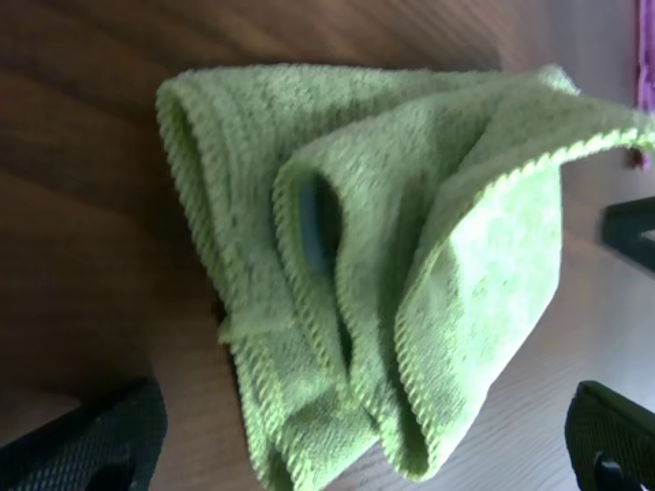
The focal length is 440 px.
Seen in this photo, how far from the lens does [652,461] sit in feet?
0.213

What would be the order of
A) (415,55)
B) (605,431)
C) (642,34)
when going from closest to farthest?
(605,431)
(415,55)
(642,34)

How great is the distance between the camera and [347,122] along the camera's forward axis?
120mm

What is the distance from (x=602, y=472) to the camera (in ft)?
0.260

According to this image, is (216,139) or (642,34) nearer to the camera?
(216,139)

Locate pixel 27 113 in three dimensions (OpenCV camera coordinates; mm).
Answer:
(-54, -24, 84)

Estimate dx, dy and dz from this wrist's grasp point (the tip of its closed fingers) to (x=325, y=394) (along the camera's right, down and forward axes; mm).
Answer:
(-7, 7, 26)

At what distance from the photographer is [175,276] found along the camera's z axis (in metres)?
0.105

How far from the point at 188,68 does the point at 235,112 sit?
0.018 m

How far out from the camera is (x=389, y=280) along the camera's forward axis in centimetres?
10.8

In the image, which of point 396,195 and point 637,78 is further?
point 637,78

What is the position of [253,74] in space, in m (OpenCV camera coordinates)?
(-0.017, -0.040, 0.106)

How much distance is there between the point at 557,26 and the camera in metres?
0.270

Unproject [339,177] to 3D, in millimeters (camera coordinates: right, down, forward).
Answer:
(3, -14, 95)

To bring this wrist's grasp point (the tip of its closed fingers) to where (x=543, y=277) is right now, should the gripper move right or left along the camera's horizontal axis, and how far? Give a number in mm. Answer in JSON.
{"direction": "right", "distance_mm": 86}

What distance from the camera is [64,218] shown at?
3.49 inches

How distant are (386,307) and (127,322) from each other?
0.192 ft

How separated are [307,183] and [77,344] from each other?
0.186ft

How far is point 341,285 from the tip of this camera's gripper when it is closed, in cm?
2.6

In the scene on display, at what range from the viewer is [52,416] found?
89 millimetres

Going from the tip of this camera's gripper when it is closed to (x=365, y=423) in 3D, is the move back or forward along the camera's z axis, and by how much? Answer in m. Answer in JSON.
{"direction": "forward", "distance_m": 0.028}

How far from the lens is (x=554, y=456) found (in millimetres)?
316

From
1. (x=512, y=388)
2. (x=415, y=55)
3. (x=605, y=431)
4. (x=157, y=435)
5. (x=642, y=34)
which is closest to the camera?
(x=605, y=431)

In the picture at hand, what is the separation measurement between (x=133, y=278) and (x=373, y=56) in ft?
0.340

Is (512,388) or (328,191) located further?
(512,388)

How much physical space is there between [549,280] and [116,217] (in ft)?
0.561

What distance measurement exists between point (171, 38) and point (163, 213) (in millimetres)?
39
